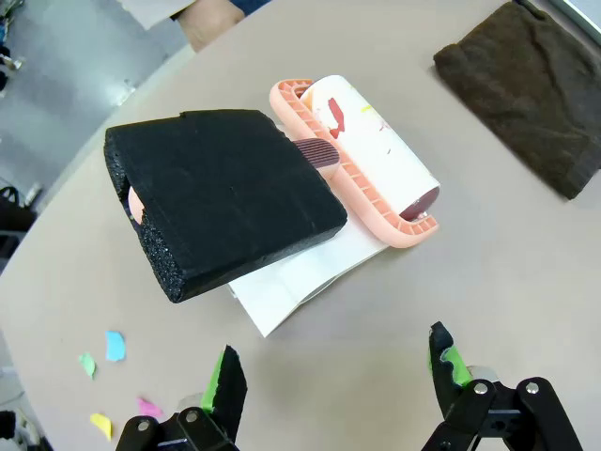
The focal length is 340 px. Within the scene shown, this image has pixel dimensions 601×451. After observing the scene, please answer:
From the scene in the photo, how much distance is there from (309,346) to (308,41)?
0.860 ft

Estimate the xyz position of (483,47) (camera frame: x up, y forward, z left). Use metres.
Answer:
(0.161, 0.239, -0.161)

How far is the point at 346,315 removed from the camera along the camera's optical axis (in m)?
0.235

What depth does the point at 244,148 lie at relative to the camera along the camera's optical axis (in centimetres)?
14.5

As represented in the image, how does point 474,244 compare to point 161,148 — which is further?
point 474,244

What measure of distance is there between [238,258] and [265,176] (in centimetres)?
4.3

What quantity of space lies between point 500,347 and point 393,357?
8.2cm

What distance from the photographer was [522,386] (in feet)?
0.245

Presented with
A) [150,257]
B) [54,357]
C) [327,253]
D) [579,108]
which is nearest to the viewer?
[150,257]

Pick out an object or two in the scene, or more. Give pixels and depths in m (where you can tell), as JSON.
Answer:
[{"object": "white sheet", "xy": [283, 290]}, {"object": "pink lint roller", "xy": [376, 160], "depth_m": 0.191}, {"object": "black foam block", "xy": [226, 201], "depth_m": 0.125}]

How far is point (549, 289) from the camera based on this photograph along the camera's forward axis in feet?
0.680

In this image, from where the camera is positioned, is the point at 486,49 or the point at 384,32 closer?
the point at 486,49

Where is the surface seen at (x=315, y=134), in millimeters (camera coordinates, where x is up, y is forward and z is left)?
(56, 194, -9)

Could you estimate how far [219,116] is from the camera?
14.9 cm

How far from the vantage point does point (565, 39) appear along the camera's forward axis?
0.221m

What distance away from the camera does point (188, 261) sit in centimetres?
10.5

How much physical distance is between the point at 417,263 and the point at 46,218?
379 mm

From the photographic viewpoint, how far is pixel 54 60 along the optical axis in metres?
0.856
